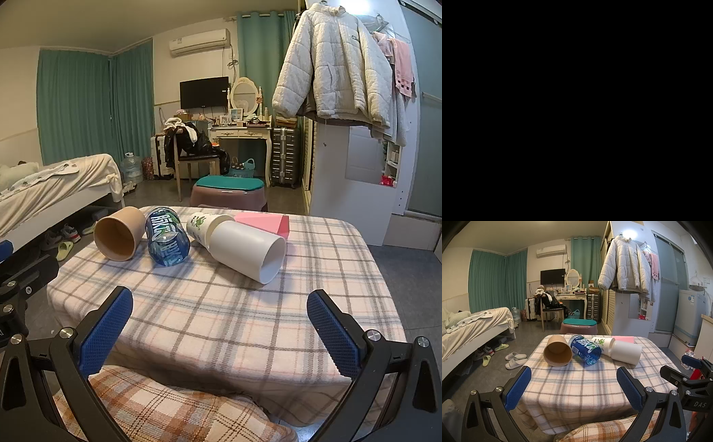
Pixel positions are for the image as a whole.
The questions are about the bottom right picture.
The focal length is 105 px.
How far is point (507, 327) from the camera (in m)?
1.468
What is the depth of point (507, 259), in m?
2.398
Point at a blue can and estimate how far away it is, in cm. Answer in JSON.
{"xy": [586, 349], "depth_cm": 30.7}
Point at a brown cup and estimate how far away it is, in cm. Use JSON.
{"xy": [558, 350], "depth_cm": 38.2}
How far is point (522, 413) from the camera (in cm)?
21.8
